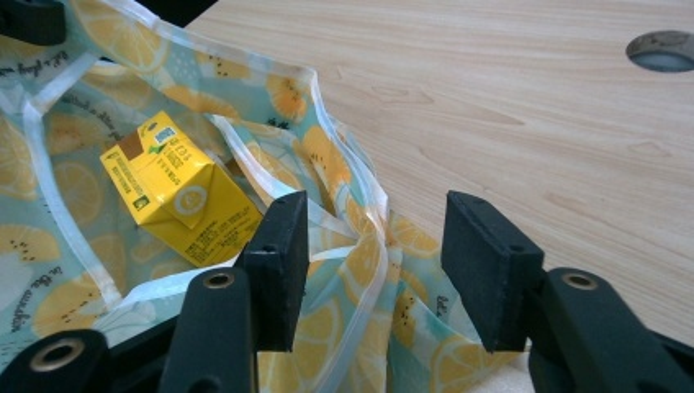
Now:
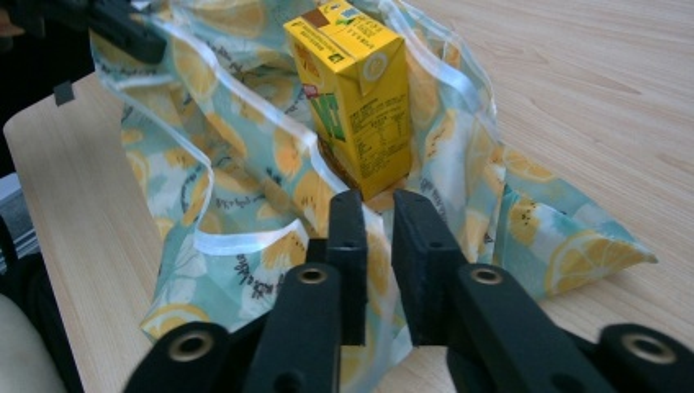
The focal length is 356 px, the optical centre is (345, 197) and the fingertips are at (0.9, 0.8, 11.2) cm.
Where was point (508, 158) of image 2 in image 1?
[396, 229]
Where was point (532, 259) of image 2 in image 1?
[416, 364]
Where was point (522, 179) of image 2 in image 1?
[410, 255]
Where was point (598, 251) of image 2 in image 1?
[472, 355]
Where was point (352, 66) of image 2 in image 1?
[158, 210]
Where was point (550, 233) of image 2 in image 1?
[426, 336]
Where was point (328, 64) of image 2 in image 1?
[132, 213]
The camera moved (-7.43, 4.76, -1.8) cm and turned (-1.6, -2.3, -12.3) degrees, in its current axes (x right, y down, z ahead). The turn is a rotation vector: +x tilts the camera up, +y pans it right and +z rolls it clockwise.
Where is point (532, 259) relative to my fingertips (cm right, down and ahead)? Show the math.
In image 1: (416, 364)
Lens distortion: small
With the camera's turn undone = (416, 364) rotated by (1.6, 2.3, 12.3) degrees = (394, 366)
Disparity in x = 394 - 532 = -138 px
Pixels from centre = 394 - 345 = 49 px
Depth = (focal length · move right - pixels from centre · move ahead) / disparity = (356 · (-7.43) - 49 · (-1.8)) / (-138) = (-2645.08 - (-88.2)) / (-138) = -2556.88 / (-138) = 18.5 cm
Right of the camera = (x - centre x) · depth / focal length = (532 - 345) · 18.5 / 356 = 9.7 cm
Down from the camera = (y - centre y) · depth / focal length = (259 - 197) · 18.5 / 356 = 3.2 cm
From the fingertips = (right, down, depth) - fingertips = (9.7, 3.2, 18.5) - (0.9, 0.8, 11.2) = (8.8, 2.4, 7.3) cm
Is that point where the fingertips would close? no
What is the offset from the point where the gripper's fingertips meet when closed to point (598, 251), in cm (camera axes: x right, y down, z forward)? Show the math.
In image 1: (472, 355)
Lens distortion: small
With the camera's turn undone = (472, 355) rotated by (1.6, 2.3, 12.3) degrees = (451, 370)
Disparity in x = 451 - 598 = -147 px
Pixels from centre = 451 - 345 = 106 px
Depth = (focal length · move right - pixels from centre · move ahead) / disparity = (356 · (-7.43) - 106 · (-1.8)) / (-147) = (-2645.08 - (-190.8)) / (-147) = -2454.28 / (-147) = 16.7 cm
Right of the camera = (x - centre x) · depth / focal length = (598 - 345) · 16.7 / 356 = 11.9 cm
Down from the camera = (y - centre y) · depth / focal length = (251 - 197) · 16.7 / 356 = 2.5 cm
From the fingertips = (right, down, depth) - fingertips = (11.9, 2.5, 16.7) - (0.9, 0.8, 11.2) = (11.0, 1.7, 5.5) cm
Is that point where the fingertips would close? no
